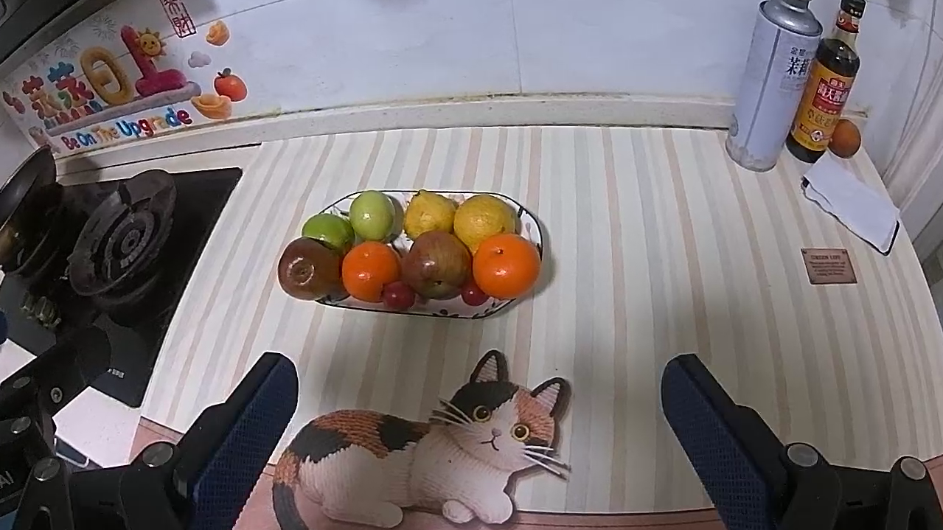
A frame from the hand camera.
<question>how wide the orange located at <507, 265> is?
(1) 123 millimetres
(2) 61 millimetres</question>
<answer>2</answer>
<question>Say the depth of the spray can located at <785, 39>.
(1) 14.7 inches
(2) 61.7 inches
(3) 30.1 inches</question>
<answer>1</answer>
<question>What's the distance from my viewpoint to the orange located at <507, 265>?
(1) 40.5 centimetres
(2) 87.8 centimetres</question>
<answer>1</answer>
